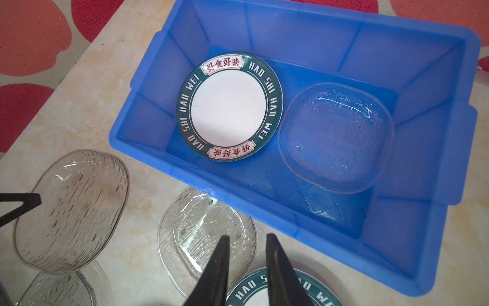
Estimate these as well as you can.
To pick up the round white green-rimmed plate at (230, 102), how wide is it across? 179 mm
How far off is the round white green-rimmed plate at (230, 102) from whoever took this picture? 295 mm
